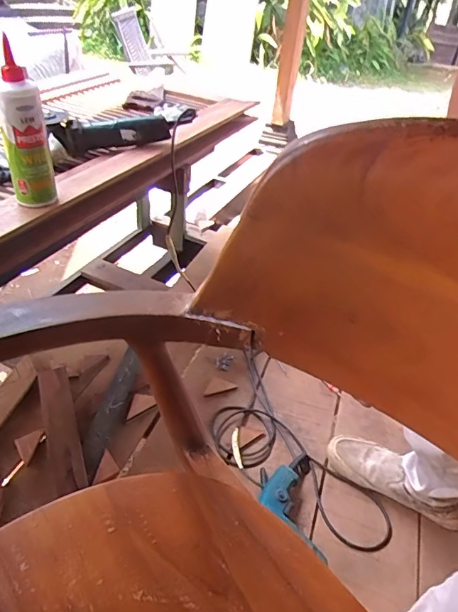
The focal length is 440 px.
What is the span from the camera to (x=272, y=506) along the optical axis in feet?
2.748

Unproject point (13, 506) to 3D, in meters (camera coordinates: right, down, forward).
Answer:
(-0.415, 0.385, 0.848)

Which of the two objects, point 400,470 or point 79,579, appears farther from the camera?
point 400,470

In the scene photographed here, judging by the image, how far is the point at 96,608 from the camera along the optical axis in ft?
1.178

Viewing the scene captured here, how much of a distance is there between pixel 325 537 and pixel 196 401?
16.02 inches

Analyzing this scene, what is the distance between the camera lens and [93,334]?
33.3 cm

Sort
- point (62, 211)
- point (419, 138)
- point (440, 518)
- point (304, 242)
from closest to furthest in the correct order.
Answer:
point (419, 138) < point (304, 242) < point (62, 211) < point (440, 518)

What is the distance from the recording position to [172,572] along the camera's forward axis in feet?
1.267

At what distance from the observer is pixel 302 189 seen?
0.275 metres

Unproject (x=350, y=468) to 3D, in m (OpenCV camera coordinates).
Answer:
(0.255, 0.341, 0.943)

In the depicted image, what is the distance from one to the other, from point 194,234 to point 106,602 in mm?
1470

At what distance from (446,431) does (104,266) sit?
1.355 metres

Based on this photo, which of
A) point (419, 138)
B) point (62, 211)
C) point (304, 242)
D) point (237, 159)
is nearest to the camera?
point (419, 138)

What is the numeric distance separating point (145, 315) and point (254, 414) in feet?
2.502

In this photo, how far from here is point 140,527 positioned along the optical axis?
16.01 inches

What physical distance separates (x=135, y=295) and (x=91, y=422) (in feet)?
2.465

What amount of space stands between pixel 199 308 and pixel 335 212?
0.414ft

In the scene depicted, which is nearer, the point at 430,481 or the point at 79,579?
the point at 79,579

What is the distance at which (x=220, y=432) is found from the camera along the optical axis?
39.94 inches

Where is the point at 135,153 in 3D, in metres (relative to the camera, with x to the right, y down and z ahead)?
(-0.203, -0.330, 0.940)

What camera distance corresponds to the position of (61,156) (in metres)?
0.902

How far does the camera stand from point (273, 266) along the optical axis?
30.4cm
